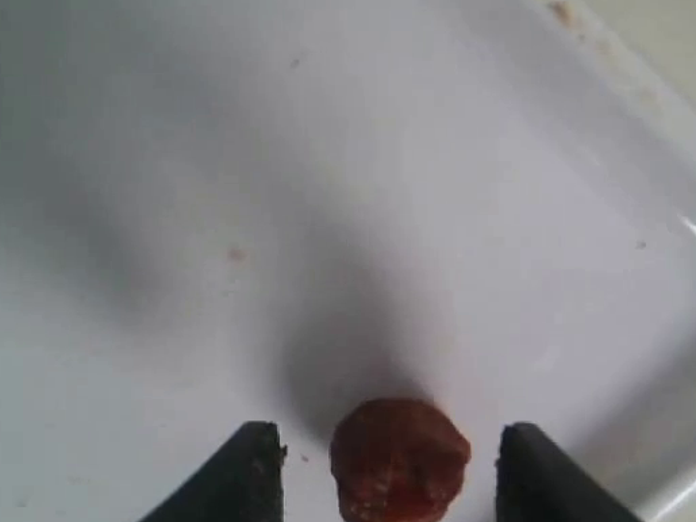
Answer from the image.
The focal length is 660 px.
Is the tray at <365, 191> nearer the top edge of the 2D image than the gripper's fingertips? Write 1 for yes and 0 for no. 1
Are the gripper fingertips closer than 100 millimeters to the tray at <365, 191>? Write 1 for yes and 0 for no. 1
